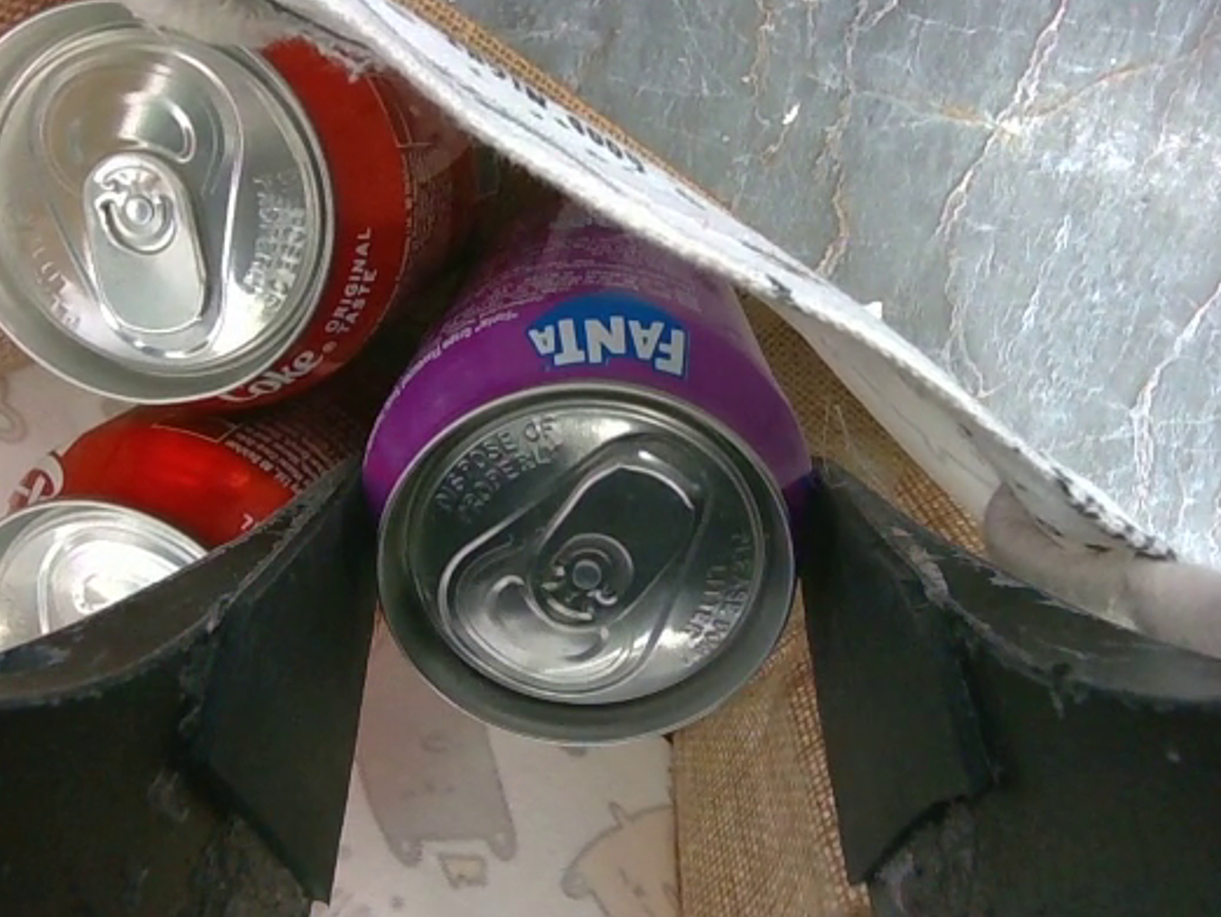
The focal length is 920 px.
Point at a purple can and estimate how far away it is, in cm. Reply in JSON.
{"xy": [588, 462], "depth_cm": 11.2}
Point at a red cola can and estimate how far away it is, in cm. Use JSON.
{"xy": [188, 218], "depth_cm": 12.0}
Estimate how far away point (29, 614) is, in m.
0.137
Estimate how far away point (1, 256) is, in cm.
12.2
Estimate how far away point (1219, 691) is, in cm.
5.6
